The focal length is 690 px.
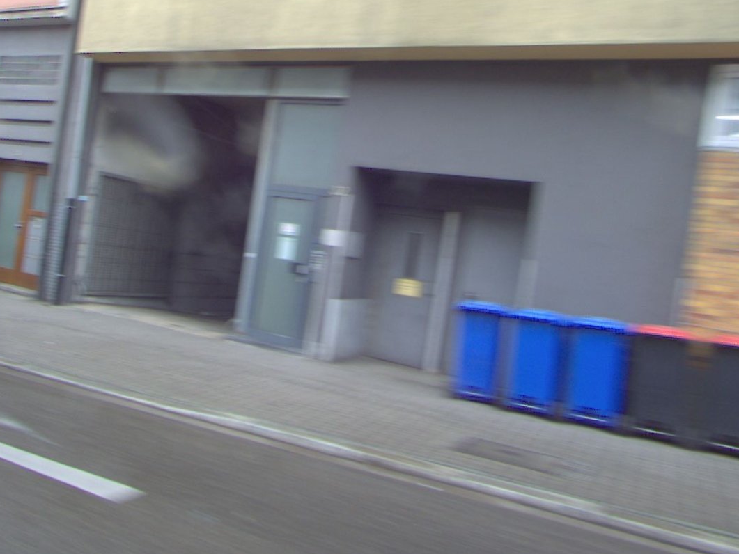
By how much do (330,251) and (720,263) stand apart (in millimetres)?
4434

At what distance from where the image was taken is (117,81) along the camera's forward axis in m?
11.2

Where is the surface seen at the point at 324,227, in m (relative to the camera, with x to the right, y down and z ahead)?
(-0.63, -0.67, 9.42)

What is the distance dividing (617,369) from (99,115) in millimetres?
8926

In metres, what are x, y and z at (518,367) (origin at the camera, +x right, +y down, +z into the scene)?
(1.53, 0.90, 7.41)

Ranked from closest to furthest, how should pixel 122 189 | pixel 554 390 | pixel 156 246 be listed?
pixel 554 390 → pixel 122 189 → pixel 156 246

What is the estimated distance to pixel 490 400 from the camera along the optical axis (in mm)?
7701

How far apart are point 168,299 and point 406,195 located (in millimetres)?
6223

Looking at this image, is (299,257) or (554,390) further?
(299,257)

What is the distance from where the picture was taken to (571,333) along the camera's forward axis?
7.70 m

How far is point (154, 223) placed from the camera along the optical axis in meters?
12.9

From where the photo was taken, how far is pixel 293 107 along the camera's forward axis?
31.8 ft

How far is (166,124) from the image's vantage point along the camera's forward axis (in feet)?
42.0

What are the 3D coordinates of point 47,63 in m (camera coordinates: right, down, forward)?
(-5.73, -3.65, 11.61)

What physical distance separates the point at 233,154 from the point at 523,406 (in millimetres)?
9466

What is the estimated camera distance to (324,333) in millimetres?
9084

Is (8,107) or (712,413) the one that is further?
(8,107)

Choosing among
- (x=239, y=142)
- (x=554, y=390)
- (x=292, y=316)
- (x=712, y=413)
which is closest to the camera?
(x=712, y=413)

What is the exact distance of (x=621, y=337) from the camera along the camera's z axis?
703 cm

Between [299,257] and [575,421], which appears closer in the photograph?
[575,421]

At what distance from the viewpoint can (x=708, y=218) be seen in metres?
7.31

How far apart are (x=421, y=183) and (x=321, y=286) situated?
6.31 ft

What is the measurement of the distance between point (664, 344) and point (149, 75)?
8.40 meters
